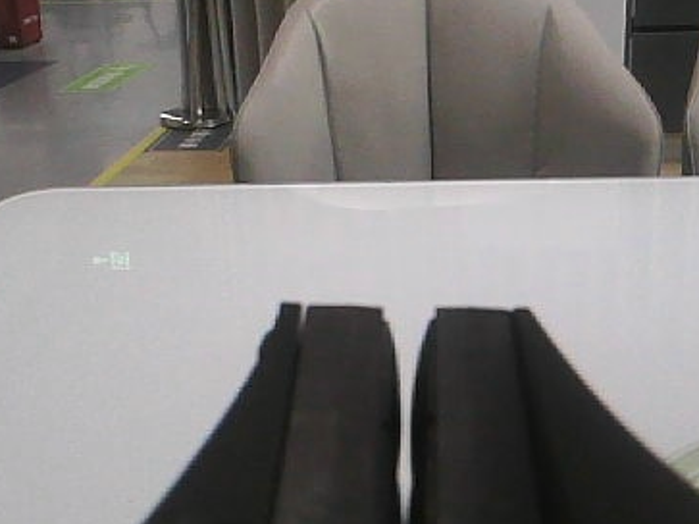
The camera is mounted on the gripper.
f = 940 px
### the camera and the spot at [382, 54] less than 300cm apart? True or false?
True

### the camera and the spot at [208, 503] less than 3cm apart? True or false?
False

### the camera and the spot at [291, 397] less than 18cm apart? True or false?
True

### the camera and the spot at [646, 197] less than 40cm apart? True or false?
False

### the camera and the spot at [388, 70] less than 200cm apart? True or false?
True

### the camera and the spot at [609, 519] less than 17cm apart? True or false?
True

